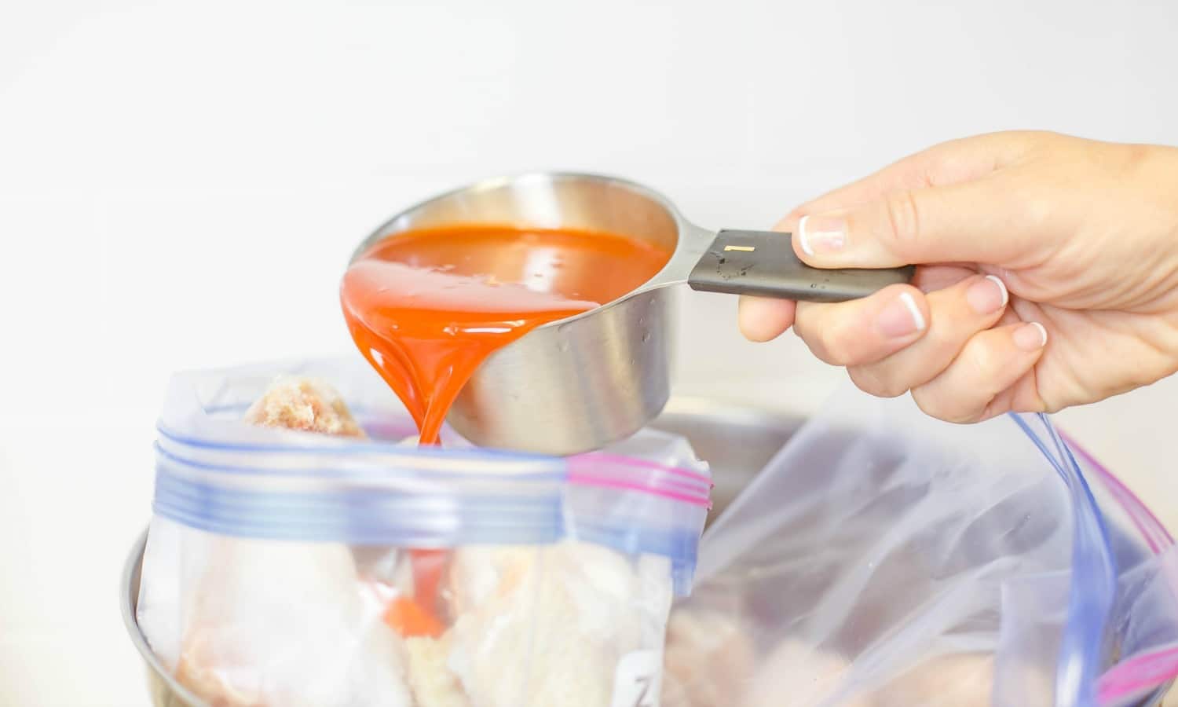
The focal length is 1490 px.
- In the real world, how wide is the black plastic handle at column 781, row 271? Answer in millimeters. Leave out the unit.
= 16
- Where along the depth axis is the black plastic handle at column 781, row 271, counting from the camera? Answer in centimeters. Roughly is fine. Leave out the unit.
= 37
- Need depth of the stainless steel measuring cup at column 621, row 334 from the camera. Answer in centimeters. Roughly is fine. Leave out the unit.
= 39
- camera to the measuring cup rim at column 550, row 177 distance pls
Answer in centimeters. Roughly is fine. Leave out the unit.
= 44
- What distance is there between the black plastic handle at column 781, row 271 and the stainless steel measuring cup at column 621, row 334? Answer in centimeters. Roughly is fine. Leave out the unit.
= 5
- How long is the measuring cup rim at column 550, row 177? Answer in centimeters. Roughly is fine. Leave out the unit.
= 9
